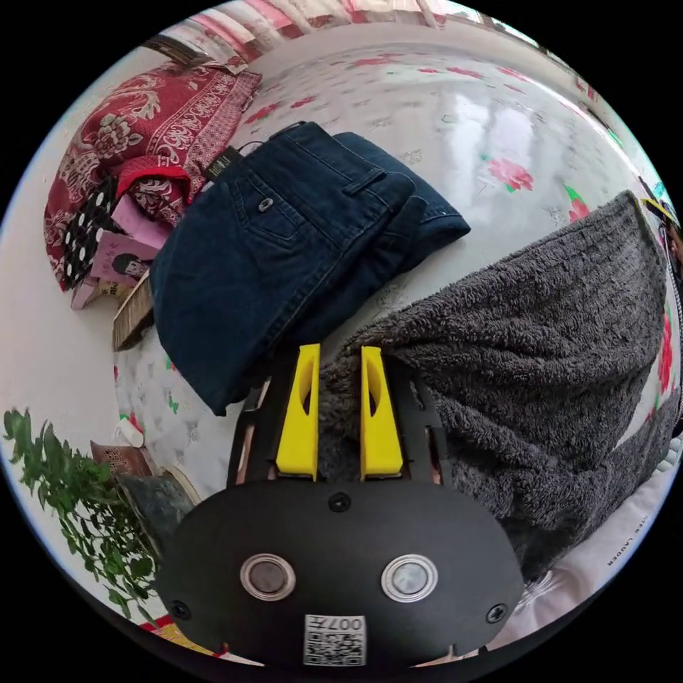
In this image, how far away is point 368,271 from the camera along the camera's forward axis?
21.0 cm

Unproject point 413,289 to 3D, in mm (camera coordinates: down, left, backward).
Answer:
(-75, -92, -248)

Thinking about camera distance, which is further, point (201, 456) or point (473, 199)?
point (201, 456)

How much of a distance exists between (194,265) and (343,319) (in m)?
0.23

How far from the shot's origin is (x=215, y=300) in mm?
216

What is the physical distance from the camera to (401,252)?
20.9 centimetres

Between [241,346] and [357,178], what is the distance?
251mm

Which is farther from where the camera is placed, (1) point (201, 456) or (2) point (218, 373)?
(1) point (201, 456)

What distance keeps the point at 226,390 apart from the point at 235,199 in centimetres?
26.8

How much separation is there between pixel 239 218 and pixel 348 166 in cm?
16.6

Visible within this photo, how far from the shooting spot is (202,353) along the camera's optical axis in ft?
0.75

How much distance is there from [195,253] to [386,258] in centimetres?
26.3

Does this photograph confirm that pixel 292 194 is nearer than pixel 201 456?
Yes

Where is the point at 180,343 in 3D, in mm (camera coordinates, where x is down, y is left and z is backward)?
(-4, 240, -235)

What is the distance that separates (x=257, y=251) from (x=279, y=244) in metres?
0.03

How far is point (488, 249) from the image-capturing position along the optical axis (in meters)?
0.22

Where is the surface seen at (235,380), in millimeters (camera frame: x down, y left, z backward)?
(40, 128, -214)

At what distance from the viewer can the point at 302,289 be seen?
0.646 feet

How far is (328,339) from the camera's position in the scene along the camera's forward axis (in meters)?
0.27

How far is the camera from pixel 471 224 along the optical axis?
23.0cm

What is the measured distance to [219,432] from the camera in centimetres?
31.6
